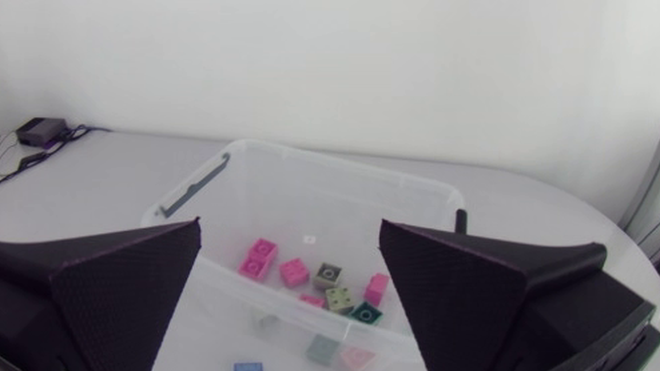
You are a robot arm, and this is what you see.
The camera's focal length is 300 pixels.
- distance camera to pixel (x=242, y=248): 424 mm
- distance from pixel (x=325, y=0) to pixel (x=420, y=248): 554 mm
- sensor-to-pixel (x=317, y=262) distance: 428 mm
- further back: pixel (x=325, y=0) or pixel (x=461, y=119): Pixel (x=461, y=119)
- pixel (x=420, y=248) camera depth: 83 mm
